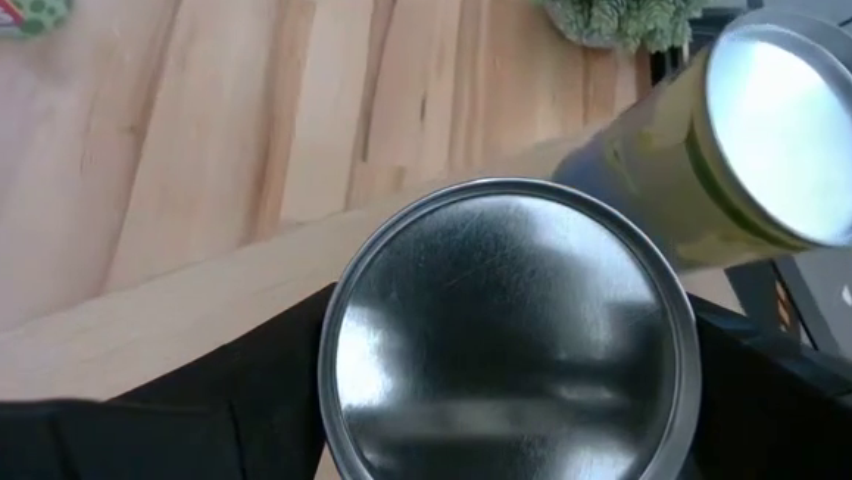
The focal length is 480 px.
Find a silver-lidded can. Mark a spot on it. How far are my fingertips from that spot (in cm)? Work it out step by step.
Where the fingertips would meet: pixel (503, 299), depth: about 10.9 cm
Silver-lidded can: pixel (511, 348), depth: about 8.7 cm
Ahead = object depth - fingertip depth = 8.7 - 10.9 = -2.2 cm
Right of the fingertips: about -0.1 cm
Down from the fingertips: about 0.5 cm
Total distance = sqrt(ahead^2 + right^2 + down^2) = sqrt((-2.2)^2 + (-0.1)^2 + 0.5^2) = 2.3 cm
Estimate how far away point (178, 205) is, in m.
0.313
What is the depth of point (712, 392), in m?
0.082
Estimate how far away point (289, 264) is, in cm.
18.1
